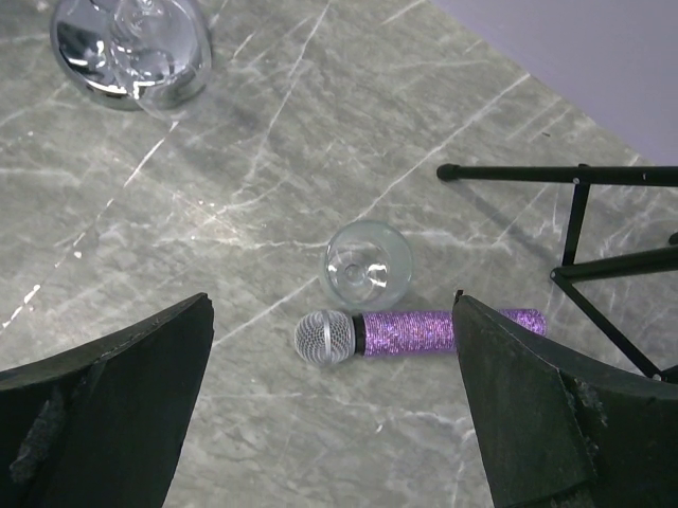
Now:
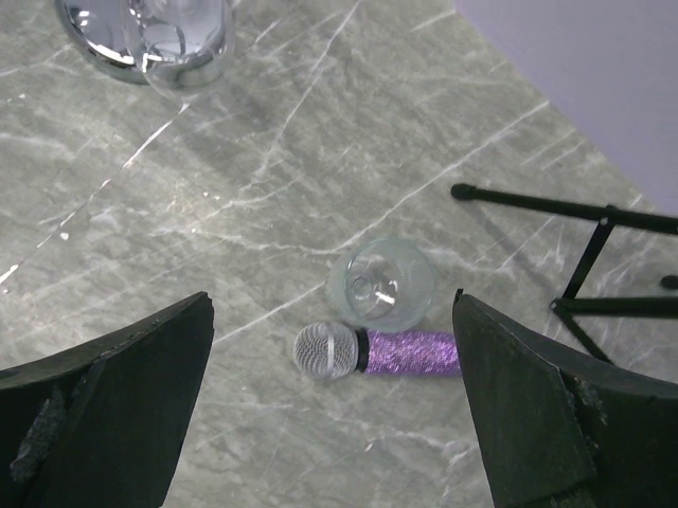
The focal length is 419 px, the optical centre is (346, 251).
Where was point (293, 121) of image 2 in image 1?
[277, 125]
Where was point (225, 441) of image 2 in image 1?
[240, 432]
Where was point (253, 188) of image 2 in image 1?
[245, 192]
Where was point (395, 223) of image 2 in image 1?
[385, 210]
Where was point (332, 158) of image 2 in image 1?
[316, 155]
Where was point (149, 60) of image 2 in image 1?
[141, 87]
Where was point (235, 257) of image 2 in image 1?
[234, 258]
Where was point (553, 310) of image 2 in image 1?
[554, 280]
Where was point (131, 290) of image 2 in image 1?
[141, 298]
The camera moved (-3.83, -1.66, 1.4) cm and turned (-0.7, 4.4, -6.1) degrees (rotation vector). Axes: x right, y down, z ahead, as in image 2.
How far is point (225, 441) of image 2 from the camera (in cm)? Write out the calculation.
In image 1: (240, 432)
Lens distortion: small
With the camera's turn undone = (240, 432) rotated by (0.7, -4.4, 6.1) degrees = (187, 416)
Shift in x = 187 − 225 = -38 px
Pixels from centre = 187 − 346 = -159 px
Depth = (focal length × move right − pixels from centre × move ahead) / shift = (419 × (-3.83) − (-159) × 1.4) / (-38) = (-1604.77 − (-222.6)) / (-38) = -1382.17 / (-38) = 36.4 cm
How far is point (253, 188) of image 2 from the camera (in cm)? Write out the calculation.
In image 1: (245, 192)
Lens distortion: small
With the camera's turn undone = (245, 192) rotated by (0.7, -4.4, 6.1) degrees = (217, 173)
Shift in x = 217 − 253 = -36 px
Pixels from centre = 217 − 346 = -129 px
Depth = (focal length × move right − pixels from centre × move ahead) / shift = (419 × (-3.83) − (-129) × 1.4) / (-36) = (-1604.77 − (-180.6)) / (-36) = -1424.17 / (-36) = 39.6 cm
